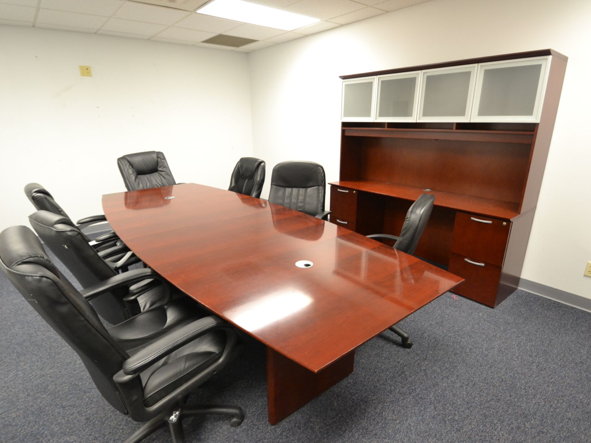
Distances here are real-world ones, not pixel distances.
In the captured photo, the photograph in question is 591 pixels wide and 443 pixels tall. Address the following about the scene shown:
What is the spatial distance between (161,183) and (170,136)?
4.52ft

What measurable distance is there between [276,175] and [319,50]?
216 cm

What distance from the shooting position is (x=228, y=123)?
559 centimetres

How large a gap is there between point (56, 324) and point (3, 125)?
4.15m

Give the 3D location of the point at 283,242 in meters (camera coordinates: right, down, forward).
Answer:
(-0.07, 0.13, 2.01)

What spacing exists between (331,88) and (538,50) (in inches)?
97.4

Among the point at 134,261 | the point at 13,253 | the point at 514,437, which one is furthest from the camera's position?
the point at 134,261

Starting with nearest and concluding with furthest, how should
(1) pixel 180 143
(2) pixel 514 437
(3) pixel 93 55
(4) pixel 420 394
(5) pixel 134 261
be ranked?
(2) pixel 514 437
(4) pixel 420 394
(5) pixel 134 261
(3) pixel 93 55
(1) pixel 180 143

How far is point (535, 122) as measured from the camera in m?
2.25

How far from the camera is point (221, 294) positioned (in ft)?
4.71

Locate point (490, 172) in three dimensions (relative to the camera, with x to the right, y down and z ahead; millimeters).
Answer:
(1777, -447, 2882)

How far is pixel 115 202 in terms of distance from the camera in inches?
124

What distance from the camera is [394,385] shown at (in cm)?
188

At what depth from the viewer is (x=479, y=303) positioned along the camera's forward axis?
2.70 metres

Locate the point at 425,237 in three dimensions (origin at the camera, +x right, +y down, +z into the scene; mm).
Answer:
(1416, 175, 3471)

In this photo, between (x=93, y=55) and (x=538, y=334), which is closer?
(x=538, y=334)

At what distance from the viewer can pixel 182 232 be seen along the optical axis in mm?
2241

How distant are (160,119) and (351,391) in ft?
15.0

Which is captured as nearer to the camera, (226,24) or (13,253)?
(13,253)

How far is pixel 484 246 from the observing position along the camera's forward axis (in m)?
2.55

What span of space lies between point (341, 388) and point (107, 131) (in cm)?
445

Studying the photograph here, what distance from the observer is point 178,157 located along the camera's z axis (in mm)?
5206

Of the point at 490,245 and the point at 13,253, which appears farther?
the point at 490,245
